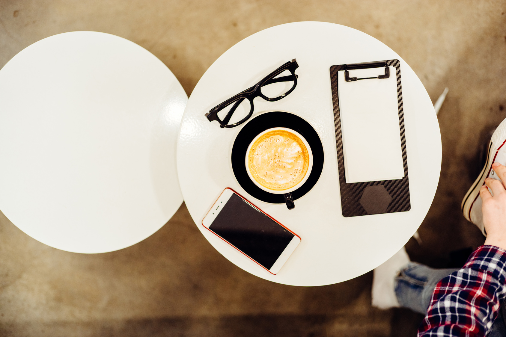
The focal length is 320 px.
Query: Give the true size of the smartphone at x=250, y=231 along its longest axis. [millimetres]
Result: ~143 mm
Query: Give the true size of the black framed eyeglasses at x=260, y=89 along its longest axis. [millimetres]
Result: ~157 mm
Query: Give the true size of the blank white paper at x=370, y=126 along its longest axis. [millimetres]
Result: ~168 mm
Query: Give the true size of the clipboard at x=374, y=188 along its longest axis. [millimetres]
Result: ~235 mm
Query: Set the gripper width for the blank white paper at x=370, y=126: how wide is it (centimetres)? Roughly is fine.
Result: ~9 cm
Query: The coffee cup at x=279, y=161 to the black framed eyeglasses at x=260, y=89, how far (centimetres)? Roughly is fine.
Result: ~11 cm
